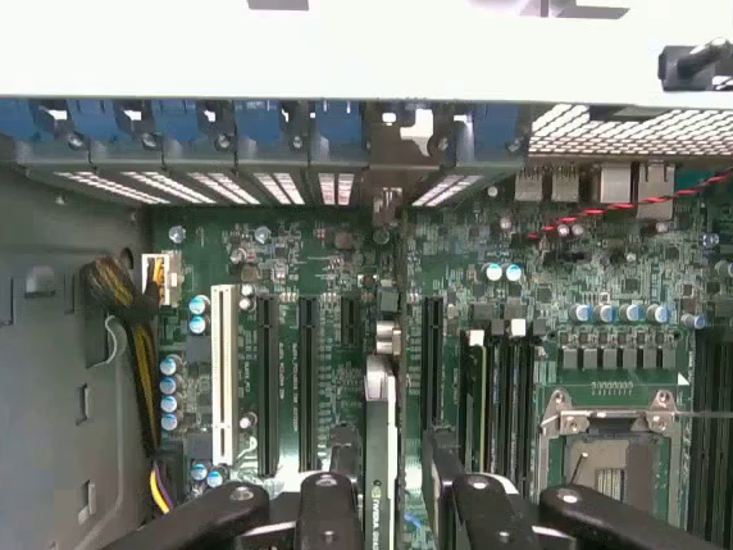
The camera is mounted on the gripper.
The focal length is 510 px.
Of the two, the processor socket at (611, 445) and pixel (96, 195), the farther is the processor socket at (611, 445).
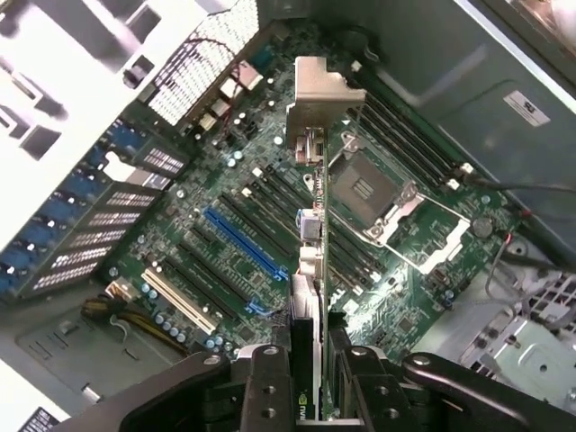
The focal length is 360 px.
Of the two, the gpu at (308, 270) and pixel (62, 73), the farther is pixel (62, 73).
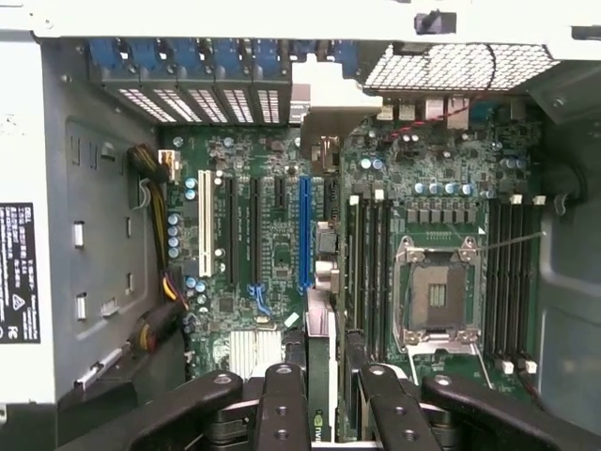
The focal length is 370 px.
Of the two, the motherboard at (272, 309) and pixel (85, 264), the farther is the motherboard at (272, 309).
